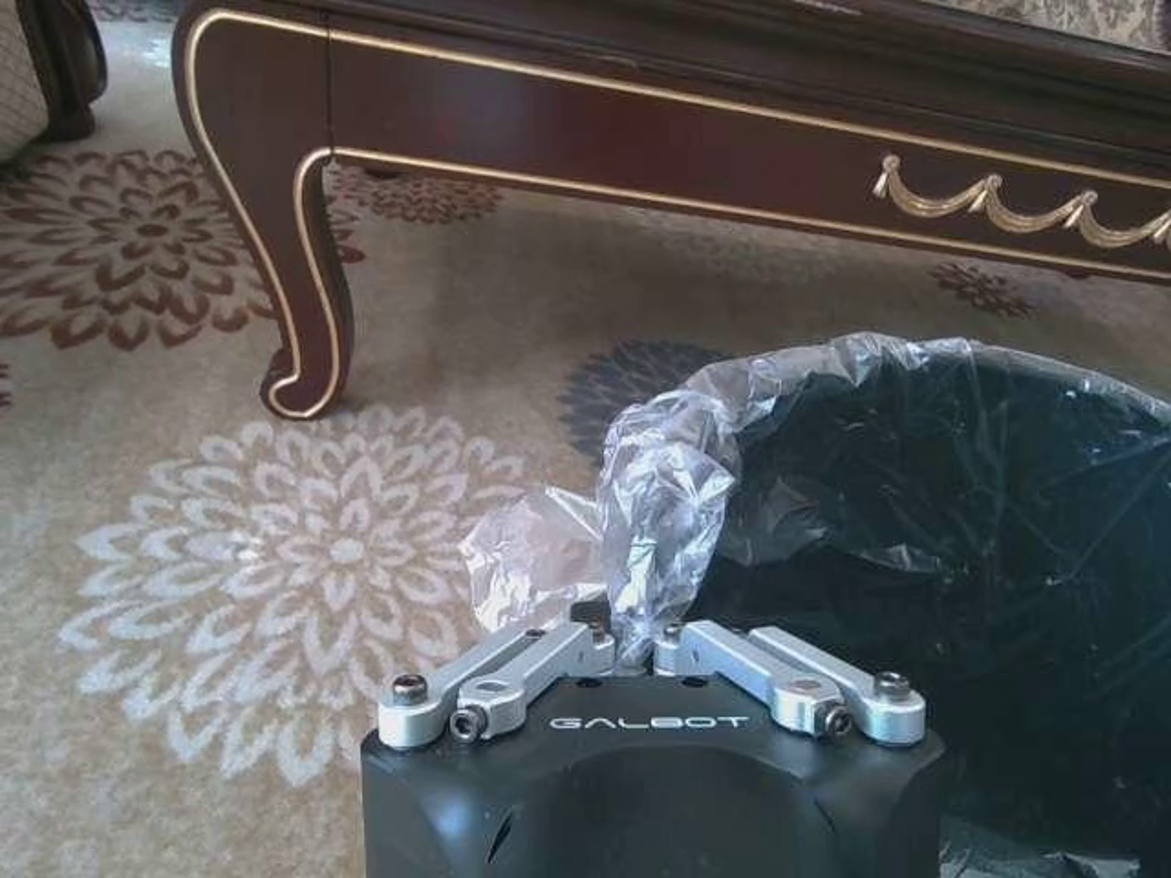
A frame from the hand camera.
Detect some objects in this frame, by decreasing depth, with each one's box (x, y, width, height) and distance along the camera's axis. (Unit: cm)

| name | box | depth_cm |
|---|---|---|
| beige upholstered chair | [0, 0, 106, 161] | 109.9 |
| dark wood coffee table | [174, 0, 997, 419] | 65.3 |

